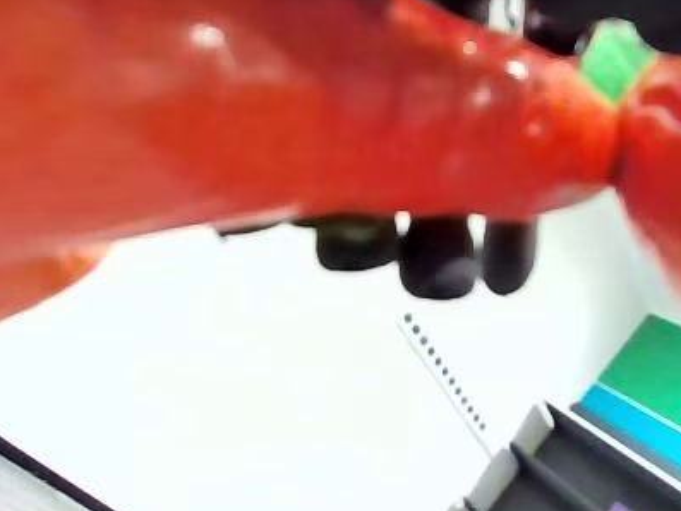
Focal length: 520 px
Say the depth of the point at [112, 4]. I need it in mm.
around 46mm
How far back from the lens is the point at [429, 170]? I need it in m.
around 0.078m
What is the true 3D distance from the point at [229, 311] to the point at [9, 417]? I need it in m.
around 0.470m
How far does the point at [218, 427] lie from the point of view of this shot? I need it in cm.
around 132.1cm
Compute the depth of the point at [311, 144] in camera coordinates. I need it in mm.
around 64mm
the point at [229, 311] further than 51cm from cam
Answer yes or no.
yes
